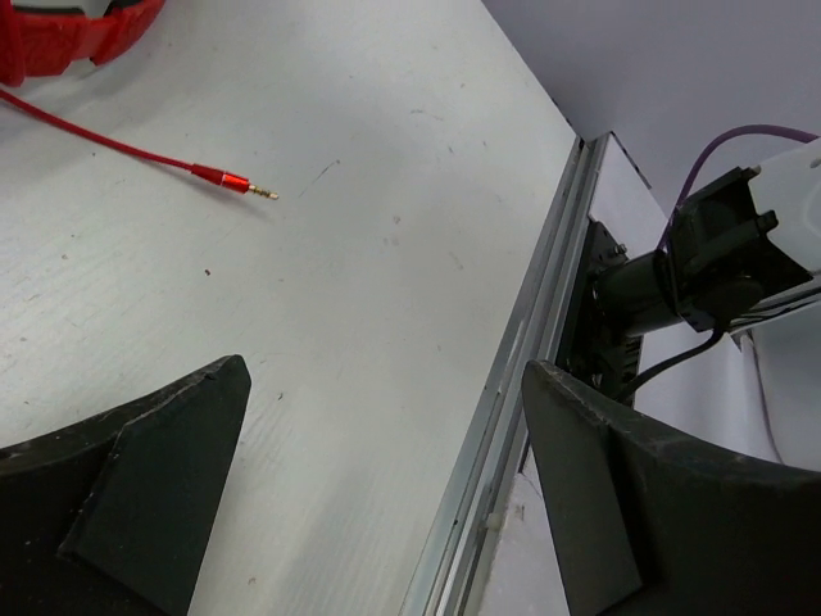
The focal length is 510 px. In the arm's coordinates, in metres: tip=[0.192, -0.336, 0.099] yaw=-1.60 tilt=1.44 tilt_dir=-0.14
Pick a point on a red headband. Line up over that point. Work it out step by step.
Red headband: at (41, 39)
Spot straight below the gripper: (255, 428)
Error right in the picture ≈ -0.113 m
Error up in the picture ≈ 0.103 m
Picture right, in the arm's axes = (cos(yaw), sin(yaw)) = (cos(-1.60), sin(-1.60)) = (-0.029, -1.000)
Picture up, in the arm's axes = (-sin(yaw), cos(yaw)) = (1.000, -0.029)
Move = error right * picture right + error up * picture up = -0.113 * (-0.029, -1.000) + 0.103 * (1.000, -0.029) = (0.106, 0.110) m
New position = tip + move = (0.192, -0.336) + (0.106, 0.110) = (0.298, -0.226) m
Length of the move = sqrt(0.106^2 + 0.110^2) = 0.153 m
Lined up to begin with (within 0.02 m)? 0.153 >= 0.02, so no
